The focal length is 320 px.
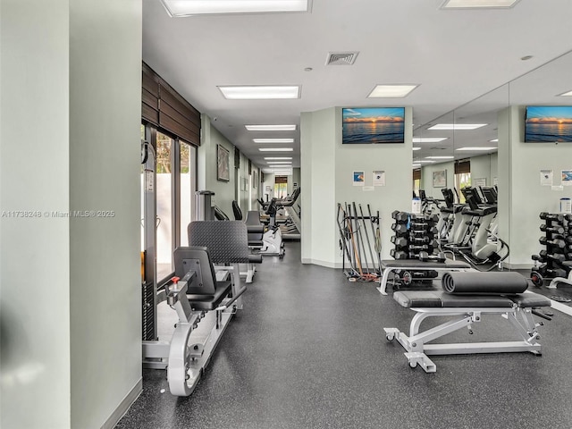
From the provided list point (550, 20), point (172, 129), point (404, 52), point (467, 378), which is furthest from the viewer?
point (172, 129)

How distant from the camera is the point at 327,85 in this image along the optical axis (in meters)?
4.51

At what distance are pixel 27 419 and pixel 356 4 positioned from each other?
3.33 meters

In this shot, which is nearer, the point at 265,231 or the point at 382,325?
the point at 382,325

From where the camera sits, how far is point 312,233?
610 cm

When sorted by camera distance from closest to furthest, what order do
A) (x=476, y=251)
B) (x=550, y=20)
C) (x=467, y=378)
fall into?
(x=467, y=378)
(x=550, y=20)
(x=476, y=251)

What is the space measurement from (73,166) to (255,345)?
1963 mm

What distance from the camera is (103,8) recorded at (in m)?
1.62

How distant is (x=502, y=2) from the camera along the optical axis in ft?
8.52

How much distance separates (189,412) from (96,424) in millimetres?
476

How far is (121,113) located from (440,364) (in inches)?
107

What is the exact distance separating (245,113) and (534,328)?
523cm

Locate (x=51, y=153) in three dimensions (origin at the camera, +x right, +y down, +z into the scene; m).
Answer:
(-1.01, -0.26, 1.38)

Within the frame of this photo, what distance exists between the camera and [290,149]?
35.3 ft

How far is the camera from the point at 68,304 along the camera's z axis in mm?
1381

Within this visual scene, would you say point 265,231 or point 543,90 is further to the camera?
point 265,231

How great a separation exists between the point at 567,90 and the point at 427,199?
11.6 feet

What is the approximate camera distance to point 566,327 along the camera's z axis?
3.12 meters

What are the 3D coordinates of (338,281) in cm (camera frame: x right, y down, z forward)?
(79, 102, 484)

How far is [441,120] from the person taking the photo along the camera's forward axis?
6141 millimetres

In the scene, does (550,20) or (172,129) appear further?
(172,129)

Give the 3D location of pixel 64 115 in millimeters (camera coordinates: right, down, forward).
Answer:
(-945, -422, 1374)

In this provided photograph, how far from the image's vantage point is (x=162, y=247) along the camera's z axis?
523 cm
